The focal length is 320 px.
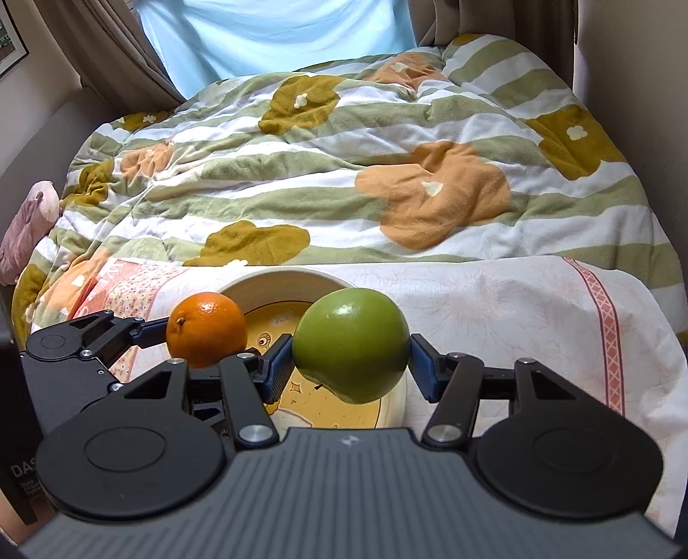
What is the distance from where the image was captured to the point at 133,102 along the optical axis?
118.1 cm

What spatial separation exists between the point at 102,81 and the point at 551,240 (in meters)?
1.864

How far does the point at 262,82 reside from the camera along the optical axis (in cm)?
90.8

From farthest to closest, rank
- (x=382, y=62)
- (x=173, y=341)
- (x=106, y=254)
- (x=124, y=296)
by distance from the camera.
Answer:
1. (x=382, y=62)
2. (x=106, y=254)
3. (x=124, y=296)
4. (x=173, y=341)

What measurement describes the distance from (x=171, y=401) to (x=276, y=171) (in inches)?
27.37

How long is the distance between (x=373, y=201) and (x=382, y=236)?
0.075 meters

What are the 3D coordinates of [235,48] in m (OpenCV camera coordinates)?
(-0.508, -0.978, 1.150)

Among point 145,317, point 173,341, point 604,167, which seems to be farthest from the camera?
point 604,167

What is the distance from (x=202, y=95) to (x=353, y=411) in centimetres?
134.2

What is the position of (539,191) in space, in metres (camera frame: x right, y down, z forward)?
(0.348, -0.133, 0.500)

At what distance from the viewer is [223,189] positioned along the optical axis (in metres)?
0.741

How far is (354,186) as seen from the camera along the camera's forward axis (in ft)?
1.939

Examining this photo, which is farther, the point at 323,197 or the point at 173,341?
the point at 323,197

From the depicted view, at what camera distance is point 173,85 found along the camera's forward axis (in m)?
1.213

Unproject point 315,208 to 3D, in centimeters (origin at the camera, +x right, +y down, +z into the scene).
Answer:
(-6.0, -10.5, 59.4)

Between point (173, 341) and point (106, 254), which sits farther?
point (106, 254)

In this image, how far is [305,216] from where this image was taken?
0.598 metres

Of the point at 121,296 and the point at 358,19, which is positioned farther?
the point at 358,19

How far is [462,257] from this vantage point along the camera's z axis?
48.4cm

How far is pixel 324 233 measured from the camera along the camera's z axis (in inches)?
22.14

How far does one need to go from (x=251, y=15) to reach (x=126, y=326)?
4.626 feet

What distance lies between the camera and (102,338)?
15.7 cm

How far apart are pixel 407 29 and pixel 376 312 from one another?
135.9cm
